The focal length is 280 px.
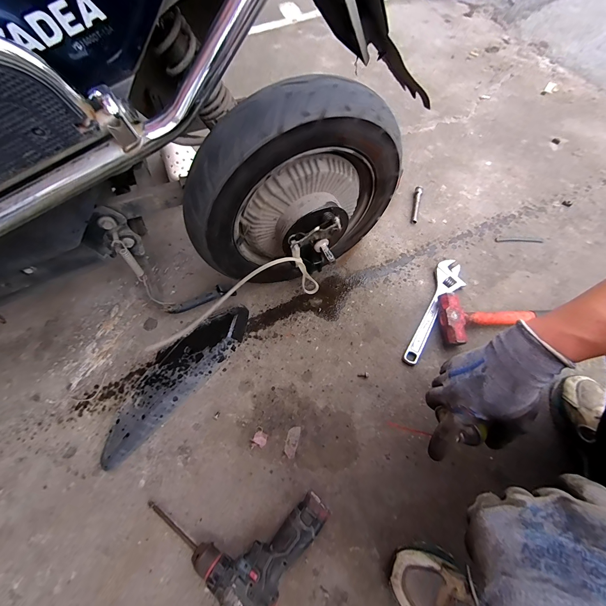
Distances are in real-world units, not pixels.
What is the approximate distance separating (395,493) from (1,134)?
68.1cm

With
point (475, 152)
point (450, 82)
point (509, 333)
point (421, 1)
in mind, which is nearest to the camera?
point (509, 333)

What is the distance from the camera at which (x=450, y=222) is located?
749 mm

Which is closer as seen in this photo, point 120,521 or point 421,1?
point 120,521

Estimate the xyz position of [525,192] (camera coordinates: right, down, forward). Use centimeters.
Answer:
(62.2, -30.9, 77.2)

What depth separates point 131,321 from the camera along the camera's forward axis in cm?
65.4

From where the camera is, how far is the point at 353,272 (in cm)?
70.2

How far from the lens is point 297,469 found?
51.4 centimetres

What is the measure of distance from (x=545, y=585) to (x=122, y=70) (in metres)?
0.485

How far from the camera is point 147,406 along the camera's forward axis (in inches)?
21.22

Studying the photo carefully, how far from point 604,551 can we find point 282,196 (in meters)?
0.436

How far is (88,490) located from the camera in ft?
1.641

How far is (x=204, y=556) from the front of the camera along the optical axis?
1.406ft

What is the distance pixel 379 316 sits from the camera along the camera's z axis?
0.642 m

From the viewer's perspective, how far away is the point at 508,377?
28.9cm

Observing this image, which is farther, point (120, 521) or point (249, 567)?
point (120, 521)

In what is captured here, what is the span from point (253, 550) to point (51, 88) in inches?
24.26

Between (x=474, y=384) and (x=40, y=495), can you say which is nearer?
(x=474, y=384)

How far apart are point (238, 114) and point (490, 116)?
998 mm

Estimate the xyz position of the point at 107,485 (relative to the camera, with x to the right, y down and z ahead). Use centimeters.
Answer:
(-35.5, 33.3, 50.3)

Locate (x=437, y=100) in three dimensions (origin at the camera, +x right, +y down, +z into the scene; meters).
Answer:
(0.476, -0.714, 0.976)

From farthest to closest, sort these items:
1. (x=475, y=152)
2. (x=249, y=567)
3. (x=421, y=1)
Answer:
1. (x=421, y=1)
2. (x=475, y=152)
3. (x=249, y=567)

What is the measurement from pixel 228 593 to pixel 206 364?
1.166ft
